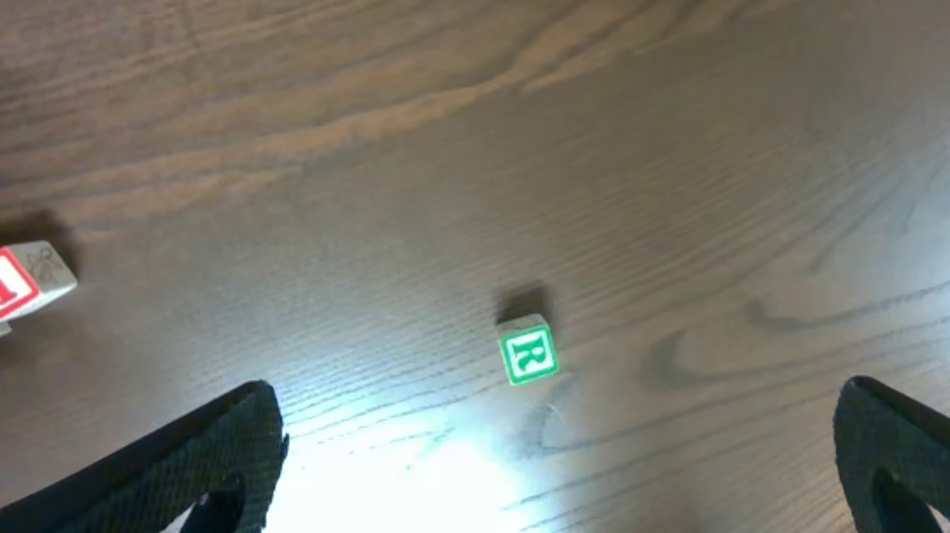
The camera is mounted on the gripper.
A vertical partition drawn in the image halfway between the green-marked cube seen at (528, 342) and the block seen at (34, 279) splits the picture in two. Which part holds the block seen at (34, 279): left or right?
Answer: left
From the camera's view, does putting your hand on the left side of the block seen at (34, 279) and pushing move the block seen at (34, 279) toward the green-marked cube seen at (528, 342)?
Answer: yes
